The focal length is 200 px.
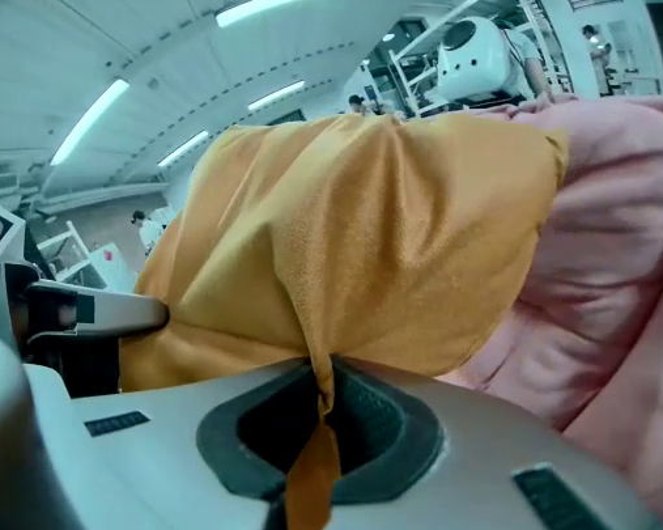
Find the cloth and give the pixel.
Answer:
(317, 436)

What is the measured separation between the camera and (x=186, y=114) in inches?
97.95

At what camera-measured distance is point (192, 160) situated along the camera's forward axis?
3.933m

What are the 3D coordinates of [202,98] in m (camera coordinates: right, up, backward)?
(-2.170, 2.803, -2.361)

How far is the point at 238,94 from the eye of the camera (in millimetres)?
2858

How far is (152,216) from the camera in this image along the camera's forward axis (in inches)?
133.09

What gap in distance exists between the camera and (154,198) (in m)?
3.700

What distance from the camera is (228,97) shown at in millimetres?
2756

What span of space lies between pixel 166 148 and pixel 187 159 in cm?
93.8

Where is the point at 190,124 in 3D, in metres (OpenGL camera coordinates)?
(-2.715, 2.702, -2.830)

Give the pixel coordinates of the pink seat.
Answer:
(637,265)

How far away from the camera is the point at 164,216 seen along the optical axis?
366.7 centimetres

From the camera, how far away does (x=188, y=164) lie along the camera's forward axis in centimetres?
393.1

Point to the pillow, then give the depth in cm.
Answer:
[349, 238], 10.7 cm
